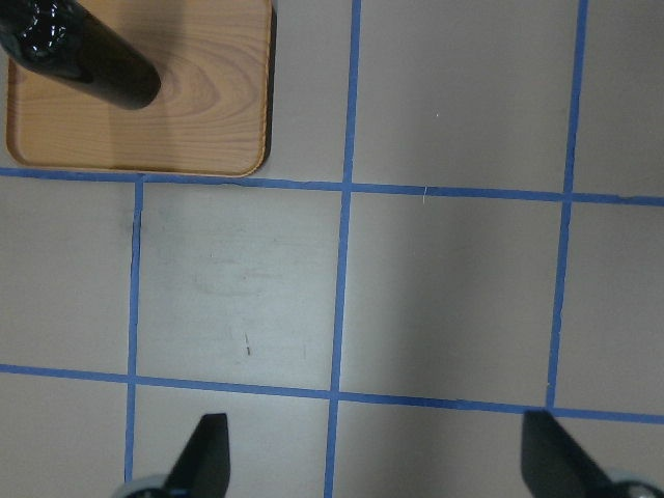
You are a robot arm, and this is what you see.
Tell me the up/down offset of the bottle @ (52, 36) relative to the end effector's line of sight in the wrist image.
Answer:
up by 20.6cm
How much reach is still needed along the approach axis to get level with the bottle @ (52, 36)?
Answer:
about 24.8cm
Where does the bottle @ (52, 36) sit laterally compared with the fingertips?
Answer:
left by 24.1cm
